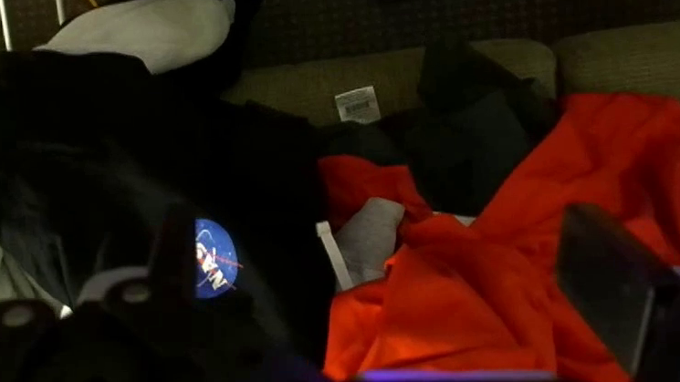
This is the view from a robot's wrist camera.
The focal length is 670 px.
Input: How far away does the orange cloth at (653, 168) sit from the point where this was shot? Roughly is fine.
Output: 707mm
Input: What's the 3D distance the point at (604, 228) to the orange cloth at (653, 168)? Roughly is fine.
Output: 611mm
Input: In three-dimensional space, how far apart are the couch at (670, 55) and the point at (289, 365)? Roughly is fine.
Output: 810mm
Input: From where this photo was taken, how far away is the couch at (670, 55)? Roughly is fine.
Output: 790mm
